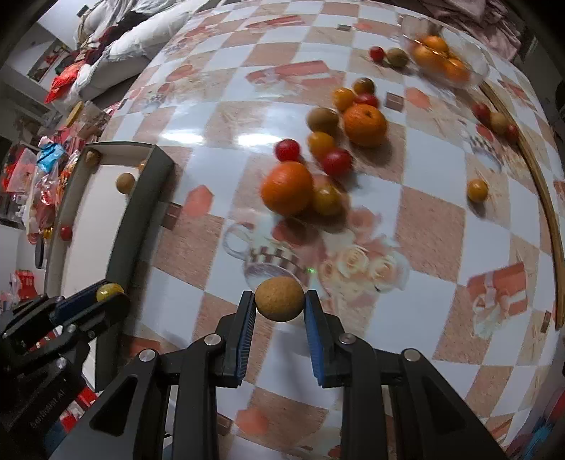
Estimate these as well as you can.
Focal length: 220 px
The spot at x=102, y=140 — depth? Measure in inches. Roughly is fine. It's 10 inches away.
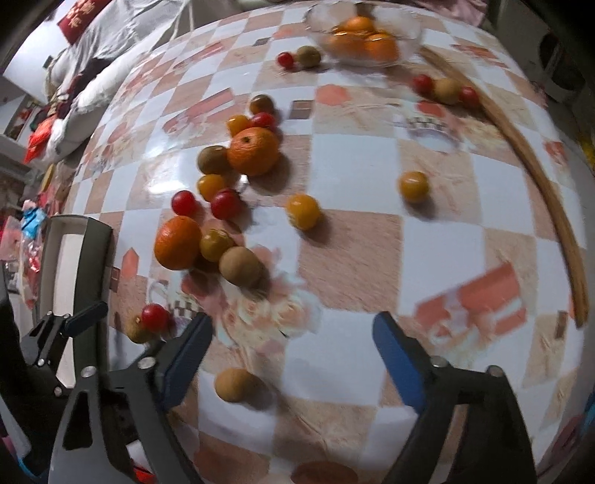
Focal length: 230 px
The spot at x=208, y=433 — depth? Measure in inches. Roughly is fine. It's 5 inches away.
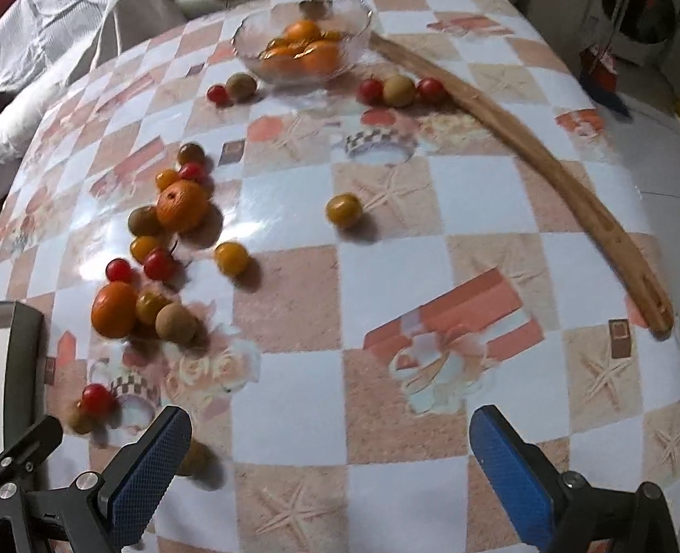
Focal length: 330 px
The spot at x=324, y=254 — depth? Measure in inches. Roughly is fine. It's 8 inches away.
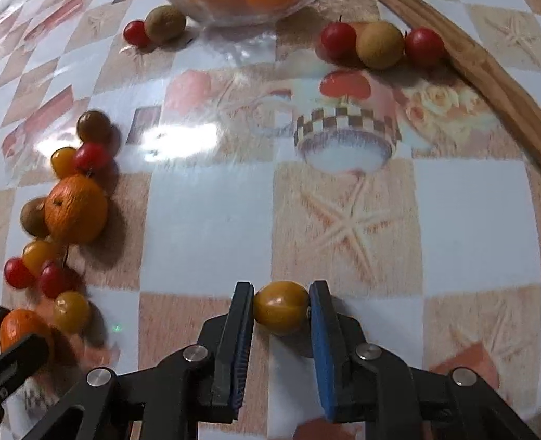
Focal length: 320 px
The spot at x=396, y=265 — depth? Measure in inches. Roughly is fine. It's 5 inches away.
